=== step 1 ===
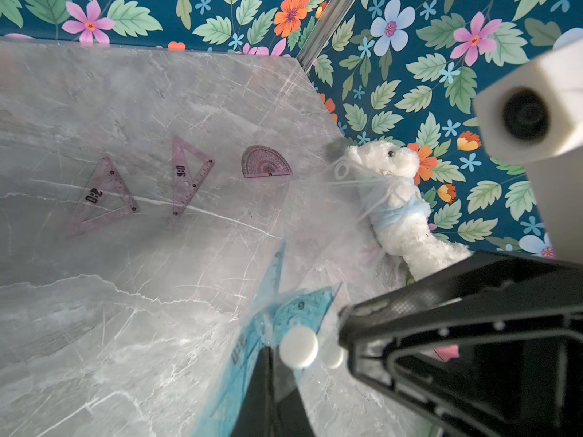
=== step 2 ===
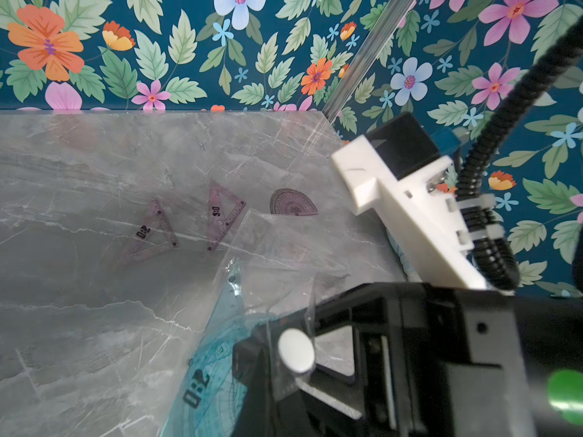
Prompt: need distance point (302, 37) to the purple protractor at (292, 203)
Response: around 31.3 cm

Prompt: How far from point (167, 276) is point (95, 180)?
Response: around 15.8 cm

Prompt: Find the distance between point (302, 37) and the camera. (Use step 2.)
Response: around 49.0 cm

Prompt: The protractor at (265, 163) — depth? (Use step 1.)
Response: around 41.9 cm

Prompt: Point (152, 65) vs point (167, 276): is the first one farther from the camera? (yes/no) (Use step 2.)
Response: yes

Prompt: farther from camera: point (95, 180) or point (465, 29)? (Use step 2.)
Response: point (465, 29)

